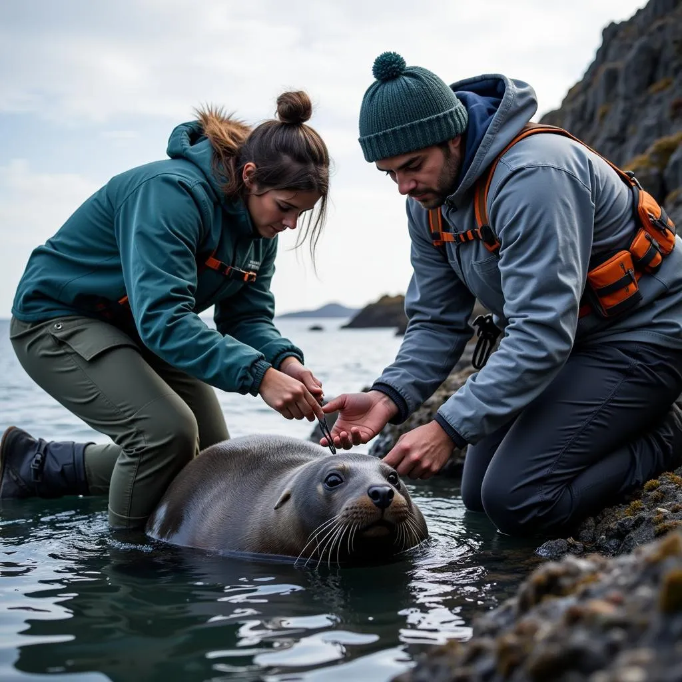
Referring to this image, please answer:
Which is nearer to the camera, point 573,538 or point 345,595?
point 345,595

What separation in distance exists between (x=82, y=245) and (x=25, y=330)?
0.60m

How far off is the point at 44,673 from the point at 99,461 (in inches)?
130

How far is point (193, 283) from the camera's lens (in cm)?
479

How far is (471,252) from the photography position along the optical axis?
4551mm

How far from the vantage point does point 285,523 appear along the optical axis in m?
4.34

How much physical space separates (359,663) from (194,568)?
1.59 meters

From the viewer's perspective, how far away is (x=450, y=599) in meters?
3.35

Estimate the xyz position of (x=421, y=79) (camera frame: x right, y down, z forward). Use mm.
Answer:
(383, -1247, 4250)

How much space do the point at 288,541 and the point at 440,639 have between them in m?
1.56

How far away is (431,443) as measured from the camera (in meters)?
3.98

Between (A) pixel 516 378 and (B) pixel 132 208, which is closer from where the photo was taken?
(A) pixel 516 378

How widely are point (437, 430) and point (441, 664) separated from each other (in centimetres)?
204

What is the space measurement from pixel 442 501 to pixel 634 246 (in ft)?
7.27

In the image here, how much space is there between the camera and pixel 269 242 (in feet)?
18.4

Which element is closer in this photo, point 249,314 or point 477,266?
point 477,266

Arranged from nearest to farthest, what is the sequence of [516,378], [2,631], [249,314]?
[2,631] → [516,378] → [249,314]

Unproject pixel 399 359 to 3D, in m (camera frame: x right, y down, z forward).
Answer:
(0.33, 0.11, 5.01)

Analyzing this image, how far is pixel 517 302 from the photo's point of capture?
402cm

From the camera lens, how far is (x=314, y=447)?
17.1 feet

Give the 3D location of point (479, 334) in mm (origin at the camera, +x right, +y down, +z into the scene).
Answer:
(804, -41, 5184)

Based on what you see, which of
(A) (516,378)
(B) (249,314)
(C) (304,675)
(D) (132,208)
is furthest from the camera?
(B) (249,314)

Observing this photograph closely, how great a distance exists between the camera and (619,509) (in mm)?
4285
